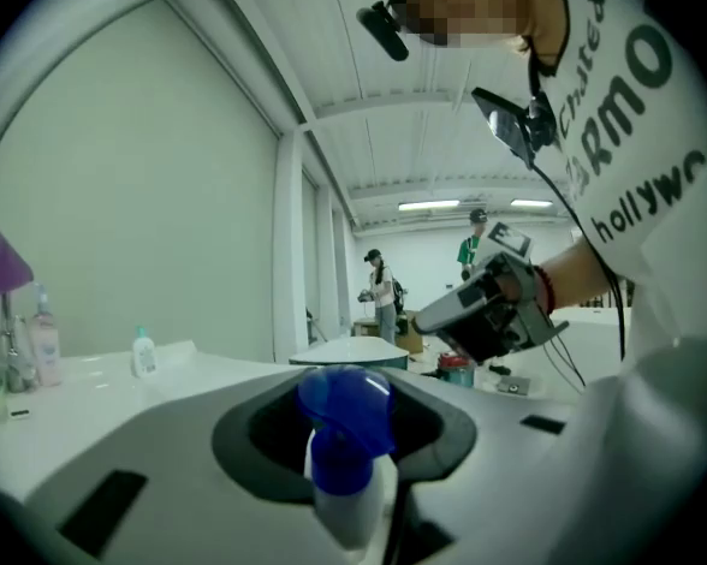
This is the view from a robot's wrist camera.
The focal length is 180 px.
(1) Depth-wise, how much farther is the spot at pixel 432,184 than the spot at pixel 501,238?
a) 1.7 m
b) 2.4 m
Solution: b
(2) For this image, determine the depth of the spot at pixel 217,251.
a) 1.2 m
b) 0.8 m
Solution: b
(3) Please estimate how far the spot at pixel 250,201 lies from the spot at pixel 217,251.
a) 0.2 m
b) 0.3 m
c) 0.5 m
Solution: c
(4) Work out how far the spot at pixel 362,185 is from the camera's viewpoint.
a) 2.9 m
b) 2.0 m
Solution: a
